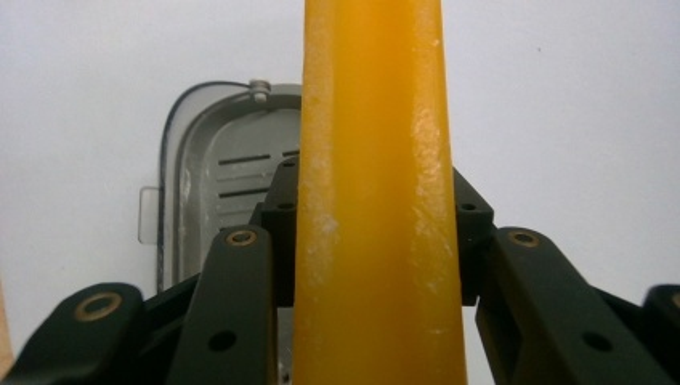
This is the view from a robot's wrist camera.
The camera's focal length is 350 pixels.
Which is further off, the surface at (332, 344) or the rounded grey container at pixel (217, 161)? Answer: the rounded grey container at pixel (217, 161)
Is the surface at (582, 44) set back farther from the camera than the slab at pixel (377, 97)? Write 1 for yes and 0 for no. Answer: 1
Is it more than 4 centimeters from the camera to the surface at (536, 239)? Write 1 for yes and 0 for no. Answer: 1
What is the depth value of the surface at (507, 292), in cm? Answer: 7 centimeters
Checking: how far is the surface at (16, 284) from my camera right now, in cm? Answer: 16 centimeters
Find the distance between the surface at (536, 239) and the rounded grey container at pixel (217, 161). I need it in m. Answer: 0.14 meters
